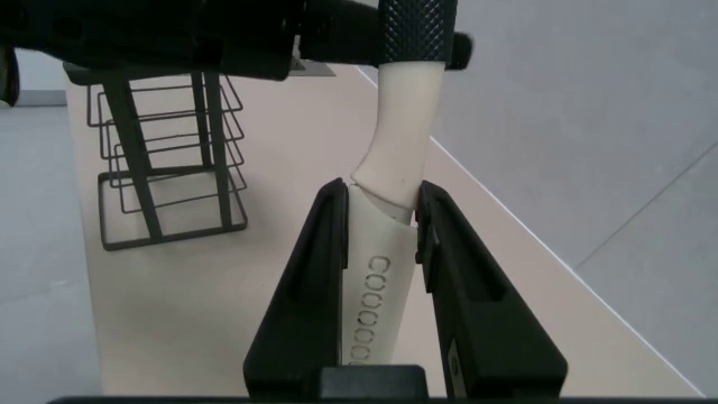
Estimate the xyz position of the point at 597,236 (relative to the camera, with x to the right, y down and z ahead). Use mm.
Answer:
(341, 53, 516)

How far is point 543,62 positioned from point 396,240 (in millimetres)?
530

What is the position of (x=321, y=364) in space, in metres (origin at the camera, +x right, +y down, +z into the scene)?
(-0.006, 0.029, 0.065)

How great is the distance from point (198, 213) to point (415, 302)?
0.884 feet

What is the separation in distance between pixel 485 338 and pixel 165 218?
421 millimetres

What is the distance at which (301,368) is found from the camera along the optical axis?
64 millimetres

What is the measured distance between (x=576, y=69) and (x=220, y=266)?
0.52 m

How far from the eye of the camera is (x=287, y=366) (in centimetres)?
6.4

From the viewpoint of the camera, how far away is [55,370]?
0.91 m

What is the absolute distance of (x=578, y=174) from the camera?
52.3 cm

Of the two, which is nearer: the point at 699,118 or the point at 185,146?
the point at 699,118

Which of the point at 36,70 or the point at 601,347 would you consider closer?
the point at 601,347

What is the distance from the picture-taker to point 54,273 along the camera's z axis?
107.6 centimetres

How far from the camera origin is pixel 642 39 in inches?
16.74

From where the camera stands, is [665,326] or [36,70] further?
[36,70]

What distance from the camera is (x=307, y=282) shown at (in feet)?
0.27

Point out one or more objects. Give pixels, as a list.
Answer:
- wire rack [132, 146]
- white utensil [401, 112]

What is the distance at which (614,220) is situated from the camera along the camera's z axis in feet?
1.62
